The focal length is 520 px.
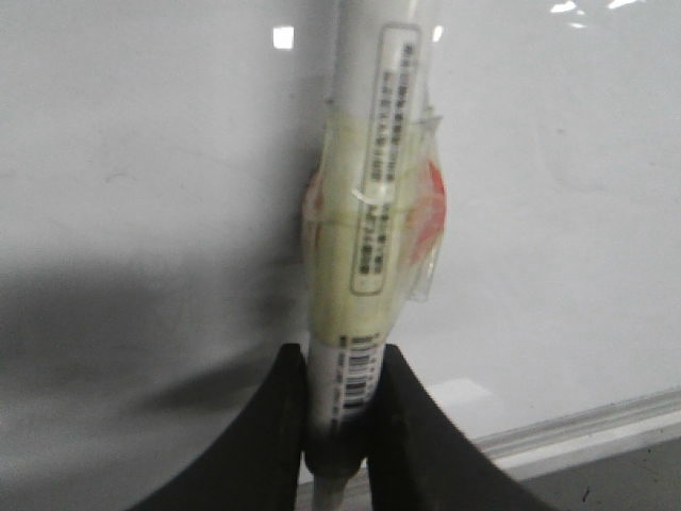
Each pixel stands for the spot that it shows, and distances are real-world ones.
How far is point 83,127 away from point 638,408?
182 millimetres

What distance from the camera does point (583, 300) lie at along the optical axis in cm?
15.0

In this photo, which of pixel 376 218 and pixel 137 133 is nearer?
pixel 376 218

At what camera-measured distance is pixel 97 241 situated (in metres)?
0.11

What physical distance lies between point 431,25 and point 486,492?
0.09 meters

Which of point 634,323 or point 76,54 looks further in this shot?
point 634,323

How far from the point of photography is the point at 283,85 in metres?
0.11

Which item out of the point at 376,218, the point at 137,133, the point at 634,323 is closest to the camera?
the point at 376,218

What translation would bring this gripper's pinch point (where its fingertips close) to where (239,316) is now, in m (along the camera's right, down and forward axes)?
(-0.024, -0.013, 0.011)

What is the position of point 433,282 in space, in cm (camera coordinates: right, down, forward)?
(2.4, 1.3, 13.5)

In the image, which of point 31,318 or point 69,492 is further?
point 69,492

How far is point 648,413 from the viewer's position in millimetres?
175

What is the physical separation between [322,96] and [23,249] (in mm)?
70

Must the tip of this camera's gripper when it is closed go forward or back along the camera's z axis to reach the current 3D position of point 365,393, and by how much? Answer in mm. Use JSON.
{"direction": "back", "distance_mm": 18}

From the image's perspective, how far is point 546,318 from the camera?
5.89 inches

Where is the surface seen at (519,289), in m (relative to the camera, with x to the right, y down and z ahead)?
(0.048, 0.015, 0.143)

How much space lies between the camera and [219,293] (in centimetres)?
12.4

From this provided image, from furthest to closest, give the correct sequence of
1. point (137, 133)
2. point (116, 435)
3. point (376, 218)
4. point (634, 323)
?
1. point (634, 323)
2. point (116, 435)
3. point (137, 133)
4. point (376, 218)

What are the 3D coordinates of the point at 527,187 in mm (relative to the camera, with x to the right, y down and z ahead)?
(46, -11, 130)

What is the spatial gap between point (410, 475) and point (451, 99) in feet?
0.26

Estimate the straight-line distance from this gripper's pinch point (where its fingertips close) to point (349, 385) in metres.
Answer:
0.02

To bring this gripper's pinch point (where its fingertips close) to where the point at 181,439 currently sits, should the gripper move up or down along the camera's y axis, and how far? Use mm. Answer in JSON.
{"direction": "down", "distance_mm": 21}

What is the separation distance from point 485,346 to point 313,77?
0.09 meters

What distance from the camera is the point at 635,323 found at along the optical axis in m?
0.16

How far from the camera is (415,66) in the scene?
7.9 cm

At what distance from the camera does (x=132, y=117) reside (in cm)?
10.4

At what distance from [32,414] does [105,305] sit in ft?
0.12
